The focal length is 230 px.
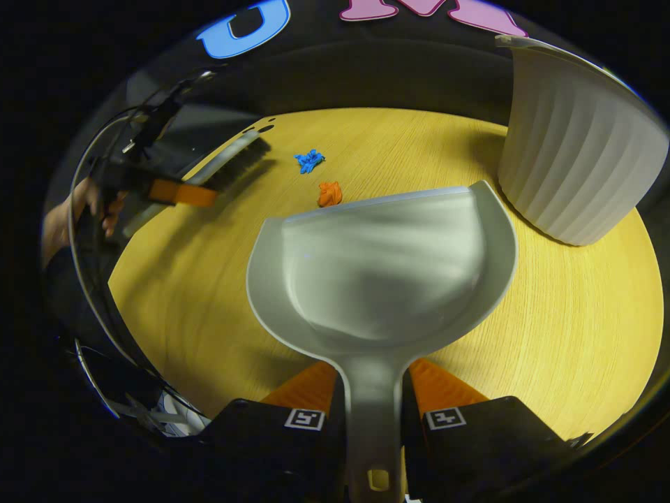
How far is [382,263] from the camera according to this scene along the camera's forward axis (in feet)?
0.54

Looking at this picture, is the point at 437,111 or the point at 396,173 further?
the point at 437,111

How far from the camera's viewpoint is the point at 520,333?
129 mm

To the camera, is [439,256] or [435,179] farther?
[435,179]

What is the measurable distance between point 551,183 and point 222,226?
40.6 centimetres

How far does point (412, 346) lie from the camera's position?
4.73 inches

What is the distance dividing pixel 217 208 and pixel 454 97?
20.91 inches

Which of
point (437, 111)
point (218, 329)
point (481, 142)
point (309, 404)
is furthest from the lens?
point (437, 111)

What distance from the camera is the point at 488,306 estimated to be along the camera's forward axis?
4.02 inches

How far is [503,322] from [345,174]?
277 mm

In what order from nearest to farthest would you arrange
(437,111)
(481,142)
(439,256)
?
(439,256) < (481,142) < (437,111)

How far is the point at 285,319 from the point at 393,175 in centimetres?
23.6

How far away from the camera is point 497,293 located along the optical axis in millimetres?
102

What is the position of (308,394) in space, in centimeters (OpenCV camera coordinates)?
(-1.6, 7.6, 8.6)

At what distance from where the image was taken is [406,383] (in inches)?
3.47

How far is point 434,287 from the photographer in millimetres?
143

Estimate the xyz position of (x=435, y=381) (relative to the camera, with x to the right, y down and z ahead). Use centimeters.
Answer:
(4.7, 7.5, 8.5)

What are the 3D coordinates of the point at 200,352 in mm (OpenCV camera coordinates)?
(-161, 126, 198)

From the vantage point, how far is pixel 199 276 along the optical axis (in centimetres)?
25.9

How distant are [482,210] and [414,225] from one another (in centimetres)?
5.7

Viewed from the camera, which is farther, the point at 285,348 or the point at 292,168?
the point at 292,168

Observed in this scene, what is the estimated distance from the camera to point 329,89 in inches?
16.63

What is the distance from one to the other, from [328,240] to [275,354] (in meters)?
0.13
